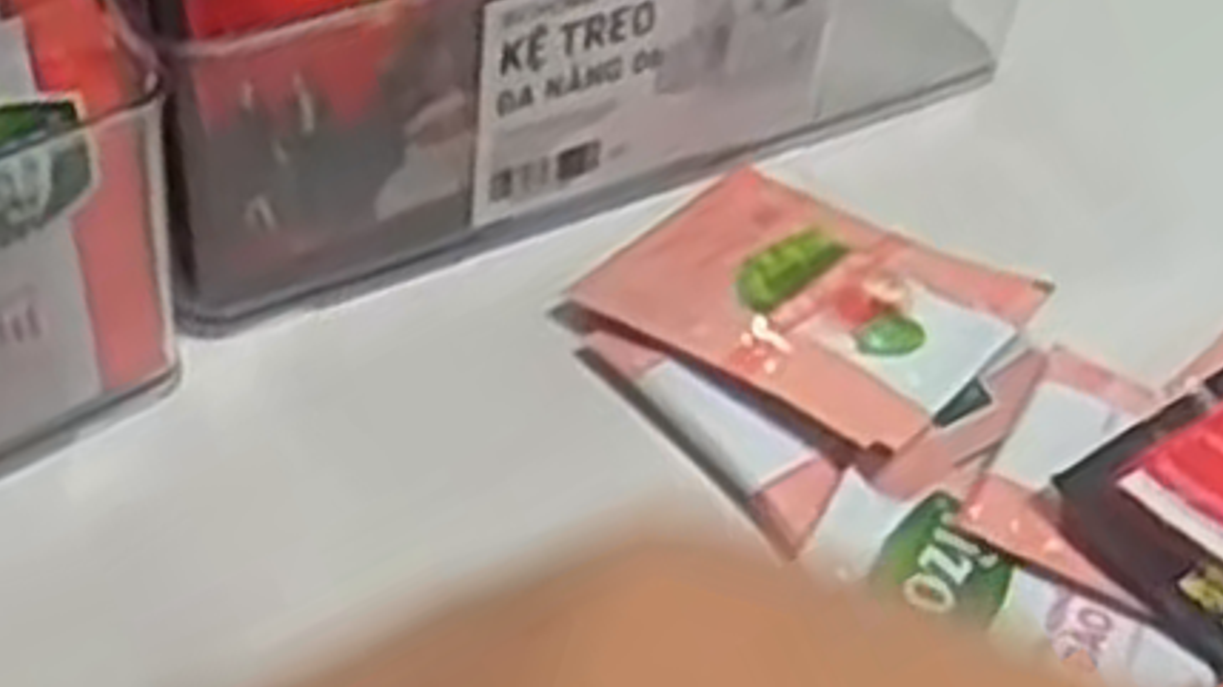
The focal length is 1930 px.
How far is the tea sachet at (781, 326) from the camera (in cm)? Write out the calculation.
Opposite edges: (570, 303), (1047, 288)
Actual size ~ 9.5 cm
Apparent size = sqrt((1047 - 570)**2 + (303 - 288)**2) = 477 px
Depth = focal length * actual size / apparent size = 1930 * 9.5 / 477 = 38.4 cm
